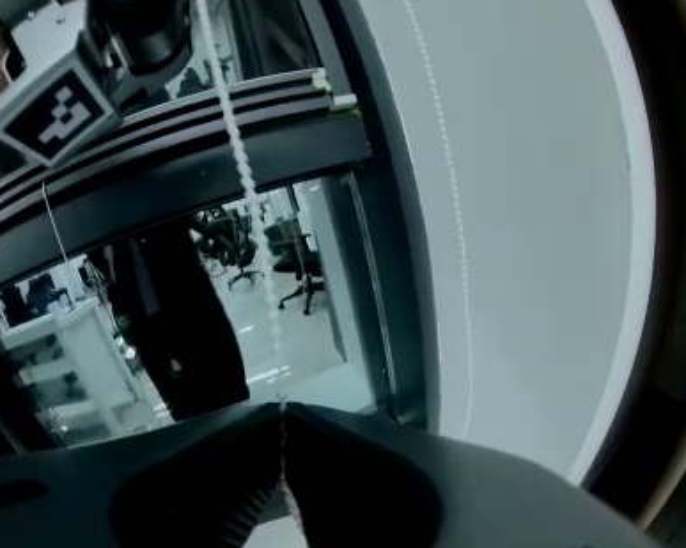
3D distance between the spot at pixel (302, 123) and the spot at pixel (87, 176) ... 10.9 inches
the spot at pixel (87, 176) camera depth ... 8.4 inches
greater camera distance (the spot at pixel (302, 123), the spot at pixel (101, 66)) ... the spot at pixel (302, 123)
